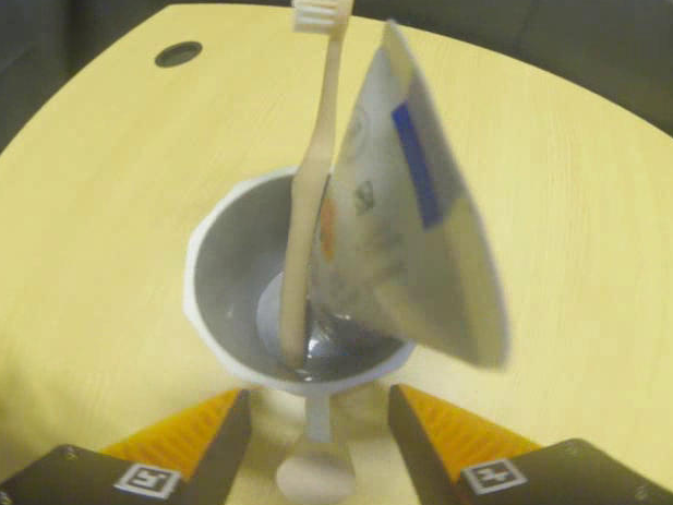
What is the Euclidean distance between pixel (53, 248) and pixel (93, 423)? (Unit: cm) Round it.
15

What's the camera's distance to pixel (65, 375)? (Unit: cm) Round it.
17

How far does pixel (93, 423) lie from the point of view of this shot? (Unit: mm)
161

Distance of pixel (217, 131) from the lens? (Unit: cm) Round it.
25

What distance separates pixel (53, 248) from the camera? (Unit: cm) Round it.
21

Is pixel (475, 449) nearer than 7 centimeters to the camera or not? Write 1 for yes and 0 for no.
0

